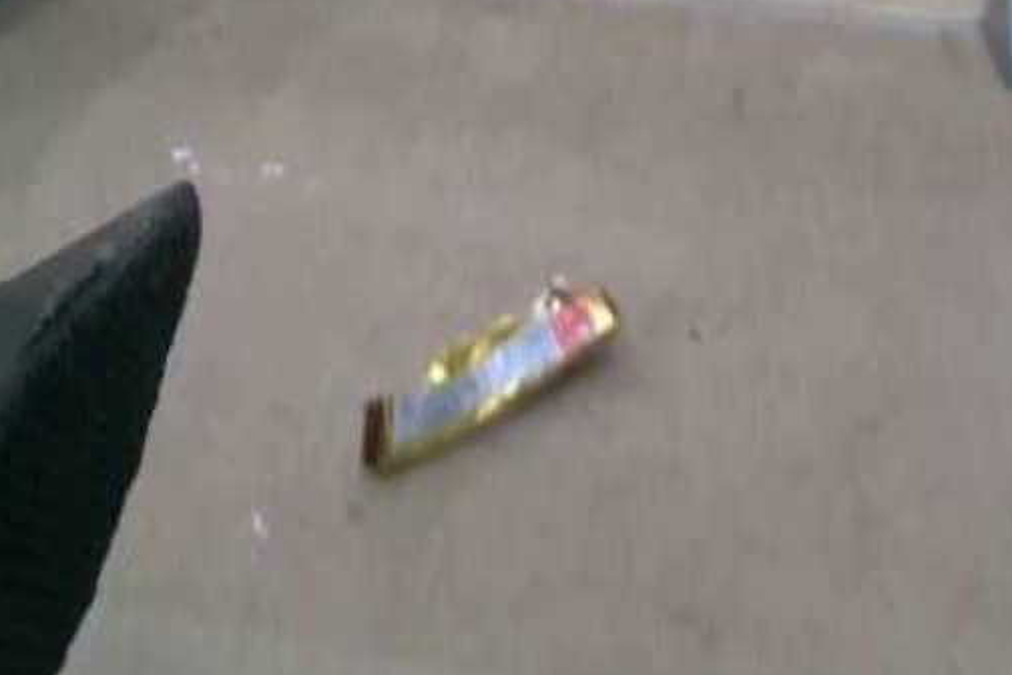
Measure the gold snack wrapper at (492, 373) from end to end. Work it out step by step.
True size: about 19.8 cm
Edge pixels: (362, 453), (612, 300)
Apparent size = sqrt((612 - 362)^2 + (453 - 300)^2) = 293 px
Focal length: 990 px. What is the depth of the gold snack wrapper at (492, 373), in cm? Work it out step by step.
Distance = focal length * true size / apparent size = 990 * 19.8 / 293 = 66.9 cm
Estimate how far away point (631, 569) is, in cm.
58.1
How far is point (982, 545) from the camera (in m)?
0.590
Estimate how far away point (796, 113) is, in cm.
100.7
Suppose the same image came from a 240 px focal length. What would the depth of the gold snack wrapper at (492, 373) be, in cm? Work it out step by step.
Distance = focal length * true size / apparent size = 240 * 19.8 / 293 = 16.2 cm
